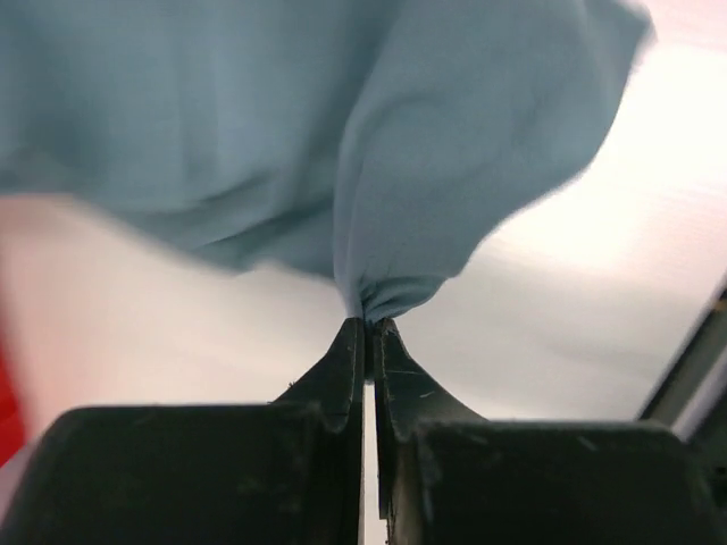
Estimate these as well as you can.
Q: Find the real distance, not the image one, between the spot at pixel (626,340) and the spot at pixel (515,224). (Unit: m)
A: 0.085 metres
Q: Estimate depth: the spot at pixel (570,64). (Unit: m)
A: 0.170 metres
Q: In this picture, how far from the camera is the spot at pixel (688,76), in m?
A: 0.168 metres
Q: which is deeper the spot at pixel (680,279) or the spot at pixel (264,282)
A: the spot at pixel (264,282)
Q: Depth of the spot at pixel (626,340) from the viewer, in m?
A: 0.224 metres
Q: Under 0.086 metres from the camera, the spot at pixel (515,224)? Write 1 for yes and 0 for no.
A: 0
